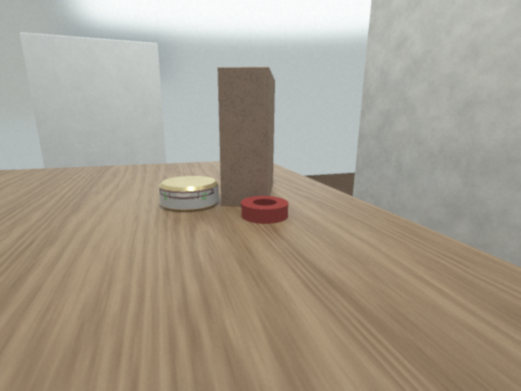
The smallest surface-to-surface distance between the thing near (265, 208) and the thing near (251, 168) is 0.2 inches.
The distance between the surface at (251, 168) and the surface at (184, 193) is 3.9 inches.
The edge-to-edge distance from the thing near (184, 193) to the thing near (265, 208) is 1.9 inches.
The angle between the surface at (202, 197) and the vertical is 0 deg.
